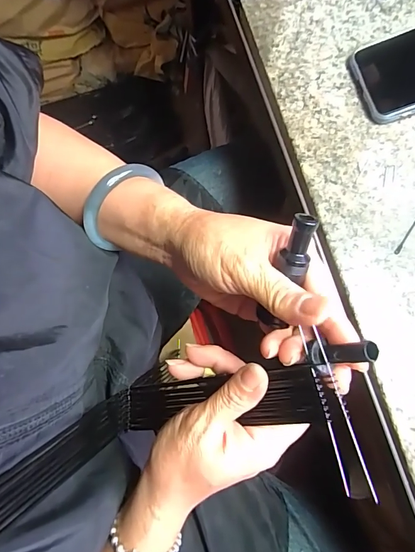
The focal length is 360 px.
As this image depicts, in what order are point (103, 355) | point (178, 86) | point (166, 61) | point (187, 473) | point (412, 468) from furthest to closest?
point (178, 86) → point (166, 61) → point (103, 355) → point (412, 468) → point (187, 473)

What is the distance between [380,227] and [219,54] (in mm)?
583

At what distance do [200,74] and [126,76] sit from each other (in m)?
0.536

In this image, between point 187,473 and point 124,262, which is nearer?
point 187,473

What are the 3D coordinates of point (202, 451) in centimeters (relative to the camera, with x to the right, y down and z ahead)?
(-0.3, 10.2, 21.3)

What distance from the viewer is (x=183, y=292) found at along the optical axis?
45.0 cm

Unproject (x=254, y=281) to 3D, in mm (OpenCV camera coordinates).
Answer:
(25, 3, 188)

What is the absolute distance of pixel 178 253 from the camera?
0.224 meters

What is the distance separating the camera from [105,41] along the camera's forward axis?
3.694ft

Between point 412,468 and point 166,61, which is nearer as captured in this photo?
point 412,468

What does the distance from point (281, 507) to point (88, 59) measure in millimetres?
1296

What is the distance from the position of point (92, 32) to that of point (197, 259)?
47.09 inches

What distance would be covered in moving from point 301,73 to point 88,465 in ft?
1.217

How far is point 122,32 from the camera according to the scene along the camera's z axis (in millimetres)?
1094

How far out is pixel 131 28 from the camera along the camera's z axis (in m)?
1.084

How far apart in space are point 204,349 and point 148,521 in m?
0.109

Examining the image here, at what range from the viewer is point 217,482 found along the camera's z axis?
214 millimetres

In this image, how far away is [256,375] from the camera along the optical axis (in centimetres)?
20.5

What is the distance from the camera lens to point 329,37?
1.086 ft

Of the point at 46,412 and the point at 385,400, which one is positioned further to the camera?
the point at 385,400

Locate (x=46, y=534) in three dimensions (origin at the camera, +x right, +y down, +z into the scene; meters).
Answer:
(-0.084, 0.135, 0.195)

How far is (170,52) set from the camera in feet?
3.529

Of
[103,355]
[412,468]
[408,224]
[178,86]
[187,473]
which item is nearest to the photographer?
[187,473]
